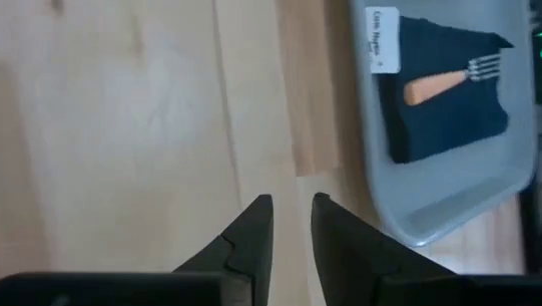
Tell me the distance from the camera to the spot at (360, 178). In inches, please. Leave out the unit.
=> 9.8
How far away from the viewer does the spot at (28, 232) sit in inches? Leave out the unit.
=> 5.0
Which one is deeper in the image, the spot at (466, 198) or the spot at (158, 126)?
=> spot at (466, 198)
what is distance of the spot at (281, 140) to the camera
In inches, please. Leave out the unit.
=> 8.1
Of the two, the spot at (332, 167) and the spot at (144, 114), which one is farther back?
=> spot at (332, 167)
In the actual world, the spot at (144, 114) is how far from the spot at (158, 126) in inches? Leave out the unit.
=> 0.3
